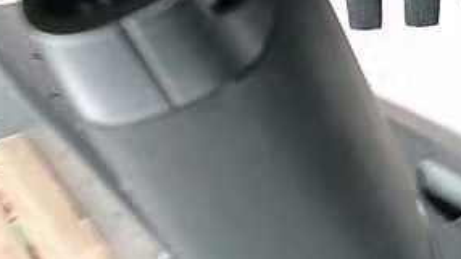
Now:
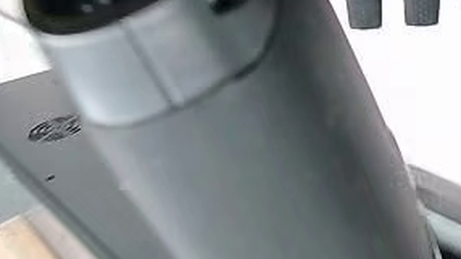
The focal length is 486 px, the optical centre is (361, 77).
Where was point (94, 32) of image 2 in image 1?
on the gripper
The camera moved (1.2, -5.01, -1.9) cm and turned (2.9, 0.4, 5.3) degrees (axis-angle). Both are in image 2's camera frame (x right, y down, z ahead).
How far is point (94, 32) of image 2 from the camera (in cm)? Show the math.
Same point in image 1: it moves with the camera, so can't triangulate
Depth by eye ≈ 4.9 cm
